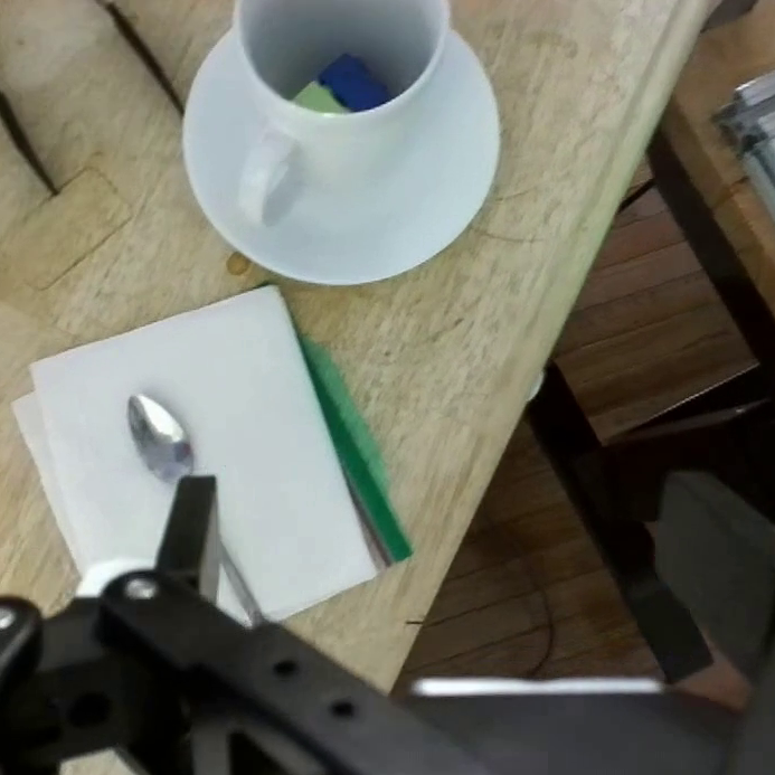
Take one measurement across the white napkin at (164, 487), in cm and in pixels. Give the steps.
Physical span ≈ 15.3 cm
Endpoints: (58, 524), (327, 431)
Apparent span = sqrt((327 - 58)^2 + (524 - 431)^2) = 285 px
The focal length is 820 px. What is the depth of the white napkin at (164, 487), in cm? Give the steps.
Distance = focal length * physical span / apparent span = 820 * 15.3 / 285 = 44.0 cm
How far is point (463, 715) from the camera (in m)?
0.091
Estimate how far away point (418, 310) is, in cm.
45.9
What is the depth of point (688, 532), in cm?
14.9
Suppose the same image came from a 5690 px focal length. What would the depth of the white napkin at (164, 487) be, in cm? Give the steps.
Distance = focal length * physical span / apparent span = 5690 * 15.3 / 285 = 305.5 cm
